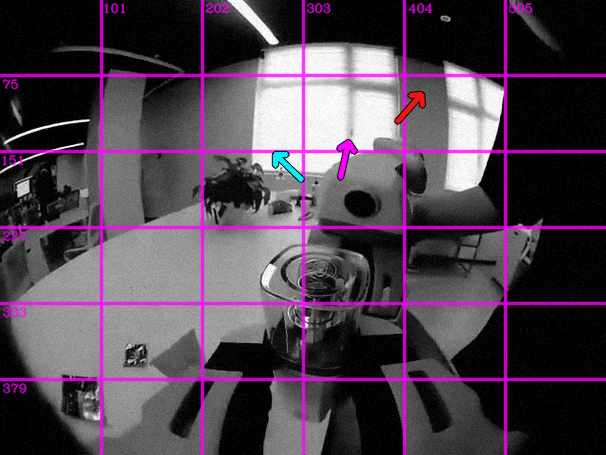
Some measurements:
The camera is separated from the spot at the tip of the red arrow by 1.72 m.
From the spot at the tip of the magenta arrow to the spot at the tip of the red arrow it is 1.16 m.
